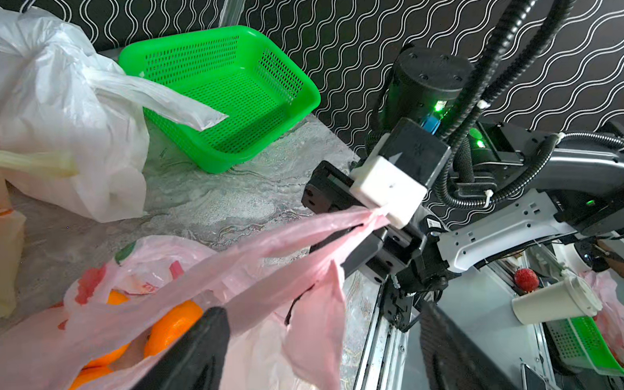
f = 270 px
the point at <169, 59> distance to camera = 514mm
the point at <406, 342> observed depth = 555mm
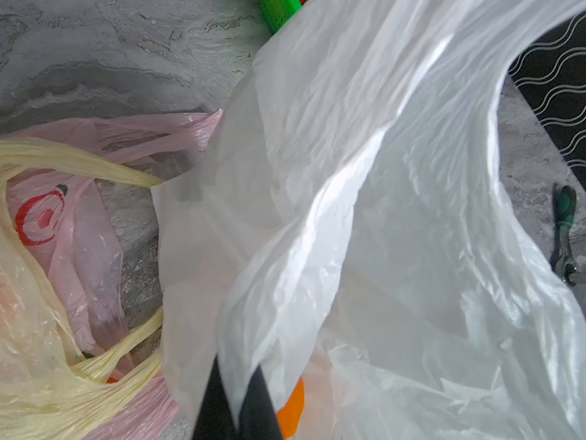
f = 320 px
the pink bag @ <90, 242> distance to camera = 287mm
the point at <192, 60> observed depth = 369mm
